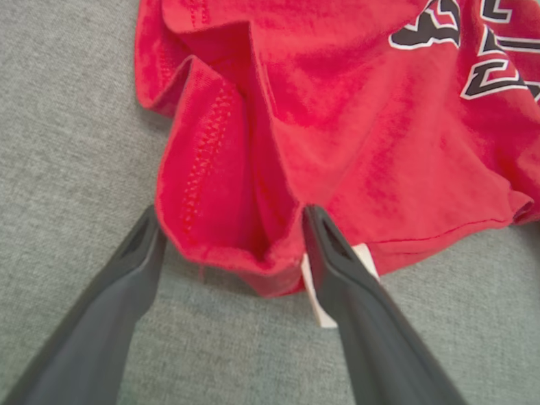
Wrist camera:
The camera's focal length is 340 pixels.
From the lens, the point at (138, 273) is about 7 cm away.
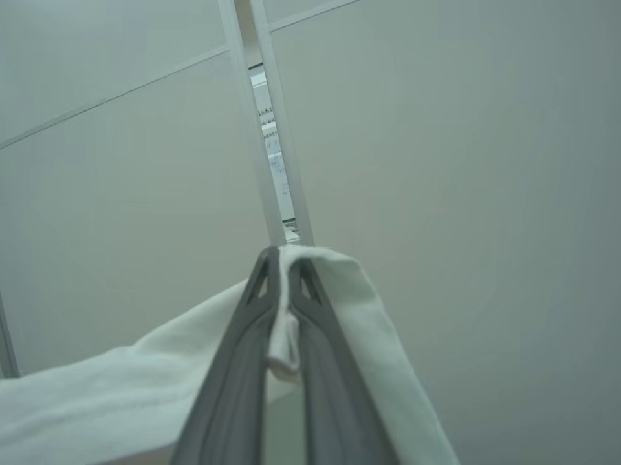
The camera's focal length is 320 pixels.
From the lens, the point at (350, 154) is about 72 cm away.
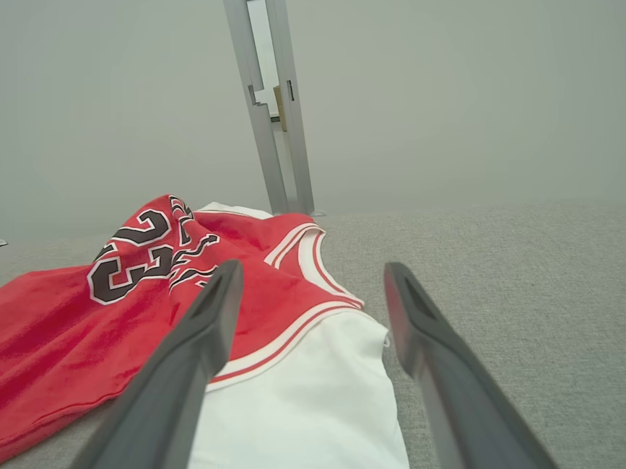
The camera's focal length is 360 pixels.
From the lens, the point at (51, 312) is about 28 cm away.
